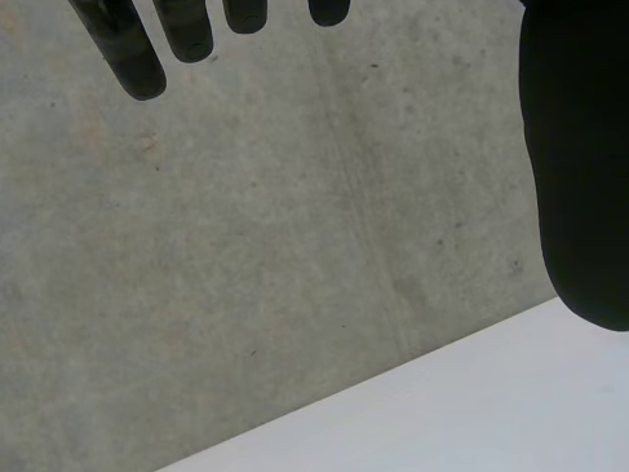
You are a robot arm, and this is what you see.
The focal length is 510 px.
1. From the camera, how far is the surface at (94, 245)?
66 centimetres
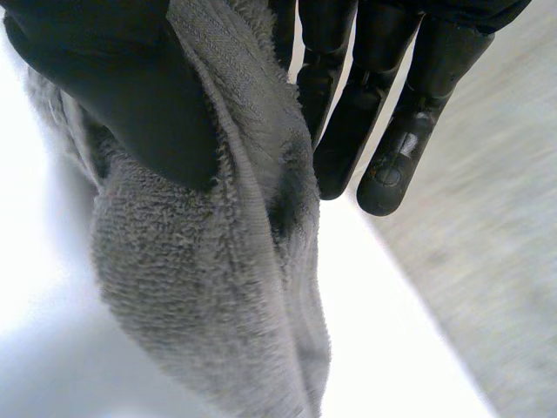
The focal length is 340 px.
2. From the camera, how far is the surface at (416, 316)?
59 centimetres
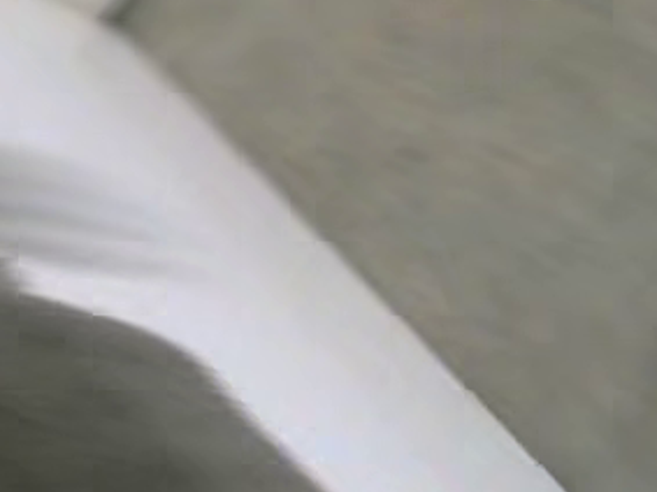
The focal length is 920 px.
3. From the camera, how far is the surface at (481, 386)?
69 centimetres
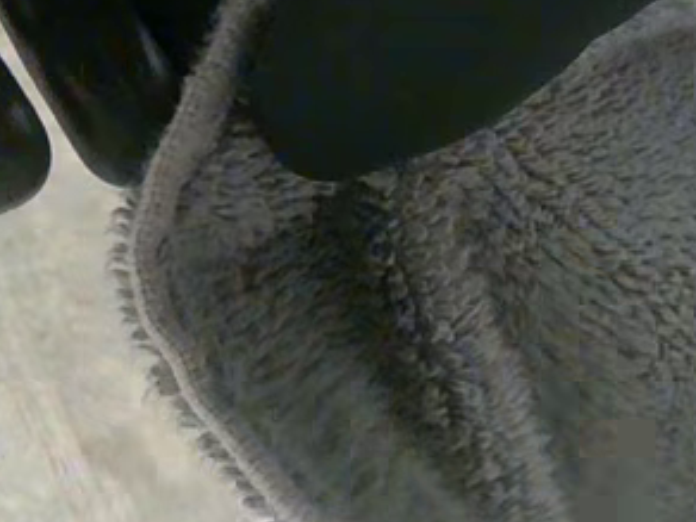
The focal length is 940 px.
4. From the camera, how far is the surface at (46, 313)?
64 centimetres
